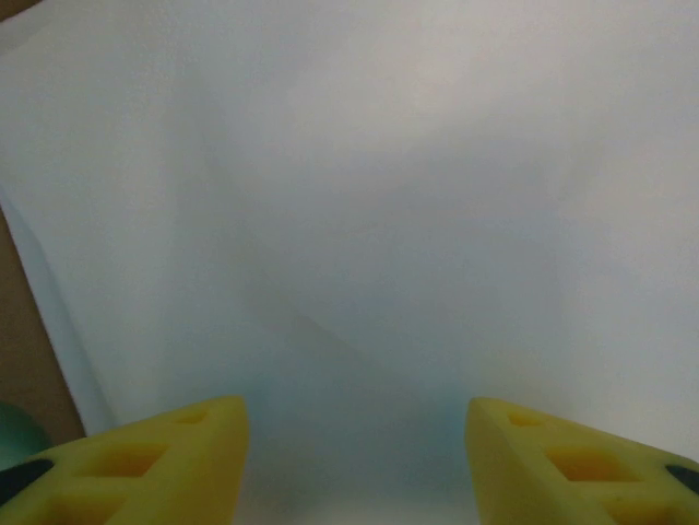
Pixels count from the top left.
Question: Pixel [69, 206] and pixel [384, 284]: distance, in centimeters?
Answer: 8.3 centimeters

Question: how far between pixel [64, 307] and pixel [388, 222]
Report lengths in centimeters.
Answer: 8.3 centimeters

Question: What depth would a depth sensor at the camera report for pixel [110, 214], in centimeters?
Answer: 10.6 centimeters

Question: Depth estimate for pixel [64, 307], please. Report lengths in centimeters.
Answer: 10.5 centimeters

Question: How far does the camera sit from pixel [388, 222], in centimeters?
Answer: 10.1 centimeters

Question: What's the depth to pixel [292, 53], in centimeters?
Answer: 10.5 centimeters

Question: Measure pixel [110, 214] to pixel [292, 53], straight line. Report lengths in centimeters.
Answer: 6.1 centimeters

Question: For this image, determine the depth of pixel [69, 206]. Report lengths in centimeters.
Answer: 10.8 centimeters

